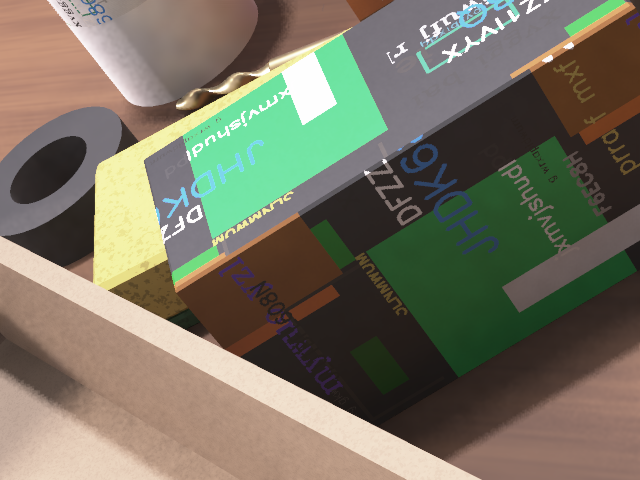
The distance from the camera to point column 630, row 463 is 41.0 centimetres.
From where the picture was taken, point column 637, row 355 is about 43.3 centimetres away.
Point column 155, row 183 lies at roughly 46.4 centimetres from the camera.
